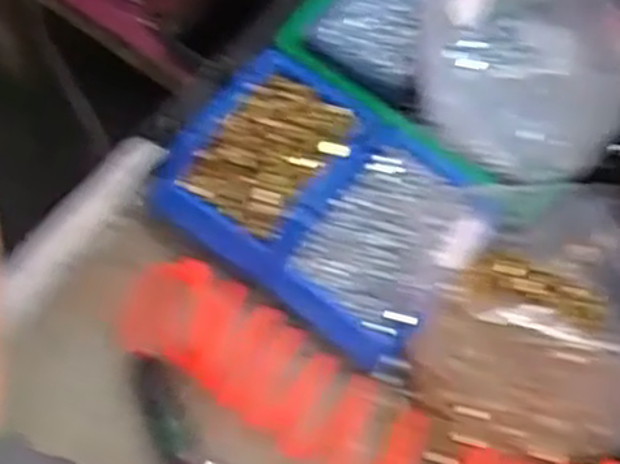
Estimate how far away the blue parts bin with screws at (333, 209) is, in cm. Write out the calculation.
Endpoints: (174, 138), (415, 322)
True size ≈ 22.8 cm
Apparent size = √((415 - 174)² + (322 - 138)²) = 303 px
Focal length ≈ 930 px
Depth = focal length × true size / apparent size = 930 × 22.8 / 303 = 70.0 cm
